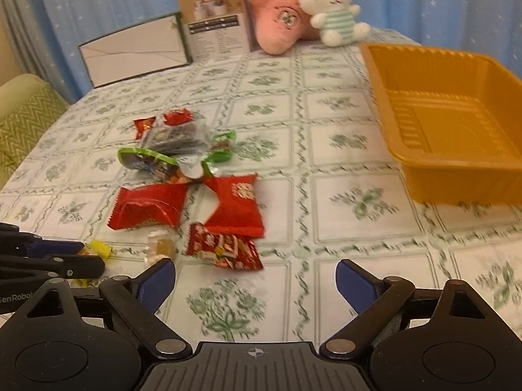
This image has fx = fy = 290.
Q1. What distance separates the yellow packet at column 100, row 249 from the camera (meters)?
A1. about 0.220 m

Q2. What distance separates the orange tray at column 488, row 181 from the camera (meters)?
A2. about 0.162 m

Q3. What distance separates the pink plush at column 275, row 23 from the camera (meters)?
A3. about 0.505 m

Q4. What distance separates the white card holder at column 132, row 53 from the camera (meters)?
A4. about 0.563 m

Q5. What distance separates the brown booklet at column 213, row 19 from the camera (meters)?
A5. about 0.525 m

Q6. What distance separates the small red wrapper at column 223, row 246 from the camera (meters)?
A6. about 0.189 m

